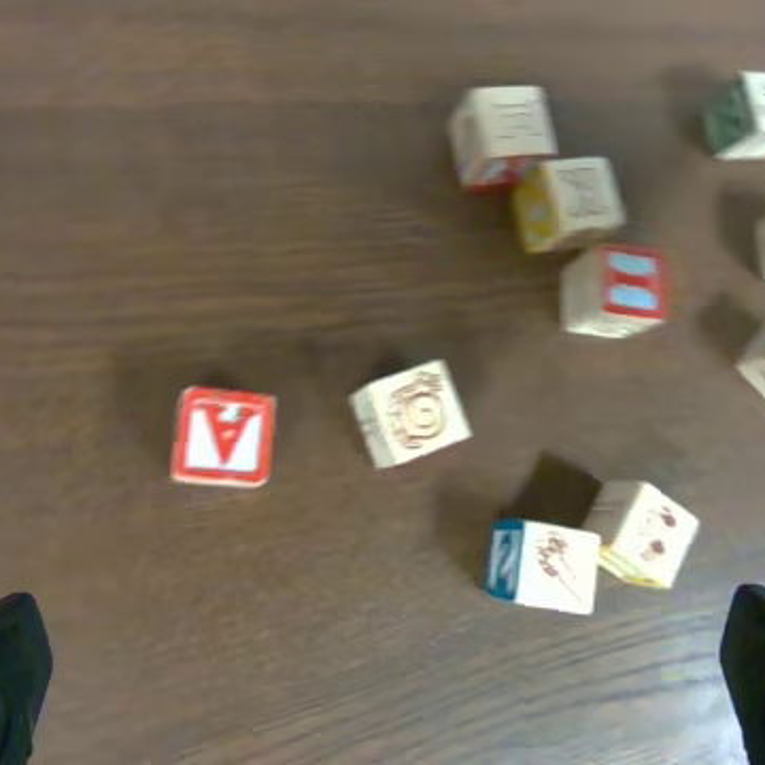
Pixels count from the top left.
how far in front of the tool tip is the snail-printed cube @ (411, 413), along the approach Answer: 14.5 cm along the approach axis.
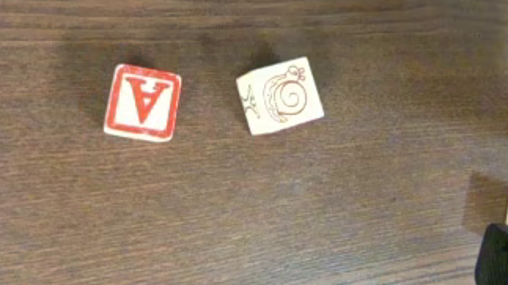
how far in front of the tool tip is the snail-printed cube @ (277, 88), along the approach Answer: 14.6 cm along the approach axis.
